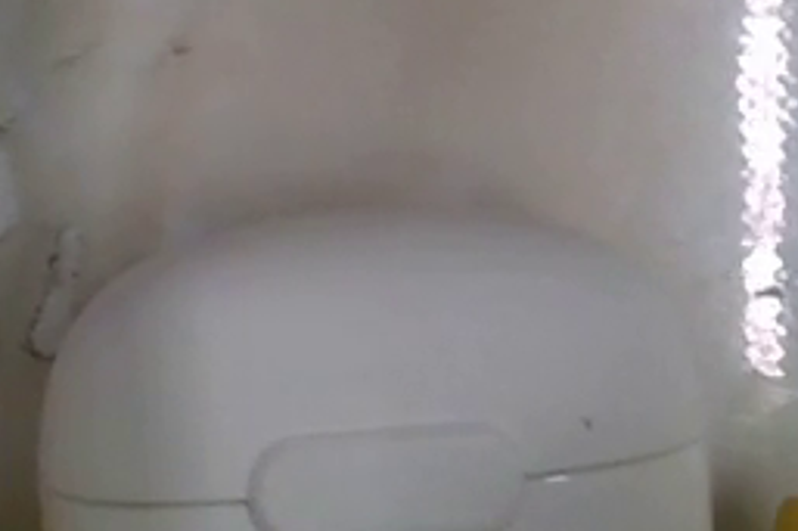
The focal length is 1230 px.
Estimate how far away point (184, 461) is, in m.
0.07
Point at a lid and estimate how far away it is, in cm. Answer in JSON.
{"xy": [411, 346], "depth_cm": 7.5}
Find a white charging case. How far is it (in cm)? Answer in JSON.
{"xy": [374, 467], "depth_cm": 7.4}
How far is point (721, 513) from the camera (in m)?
0.10
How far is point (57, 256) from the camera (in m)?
0.10
